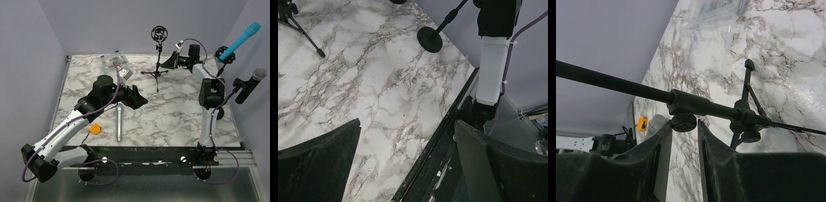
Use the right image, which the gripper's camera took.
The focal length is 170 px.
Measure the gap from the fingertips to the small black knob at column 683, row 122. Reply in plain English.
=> The distance separating the small black knob at column 683, row 122 from the fingertips is 1.6cm.
